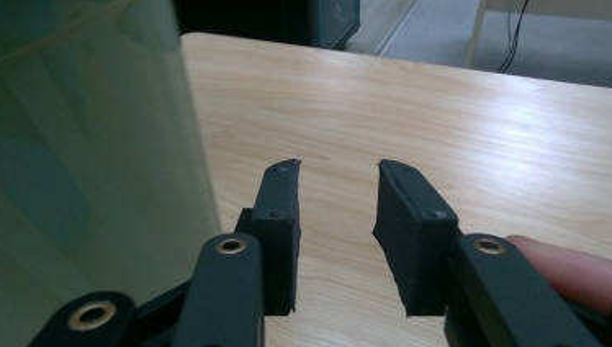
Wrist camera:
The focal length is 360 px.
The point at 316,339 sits 19 cm from the camera.
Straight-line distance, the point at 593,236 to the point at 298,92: 27 cm.
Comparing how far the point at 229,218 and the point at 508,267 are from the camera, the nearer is the point at 508,267.
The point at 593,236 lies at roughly 22 cm from the camera.
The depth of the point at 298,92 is 37 cm.
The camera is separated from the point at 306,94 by 37 cm.
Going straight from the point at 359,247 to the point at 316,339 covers 6 cm.
